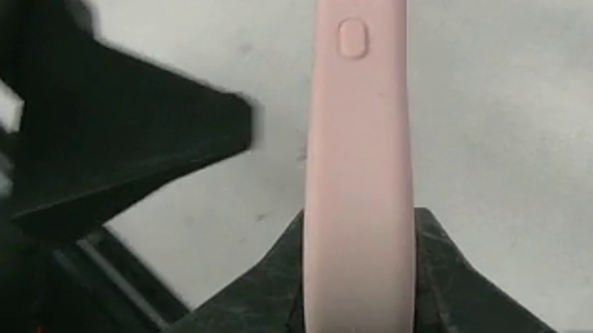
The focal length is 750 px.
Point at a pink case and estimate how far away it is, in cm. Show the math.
Pixel: (360, 164)
Edge pixels: (312, 88), (405, 88)
Apparent size = 405 - 312 = 93 px
Physical size: about 1.1 cm
Distance from the camera = focal length * physical size / apparent size = 750 * 1.1 / 93 = 8.9 cm
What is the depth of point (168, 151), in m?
0.20
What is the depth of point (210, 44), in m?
0.46
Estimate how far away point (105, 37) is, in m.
0.51
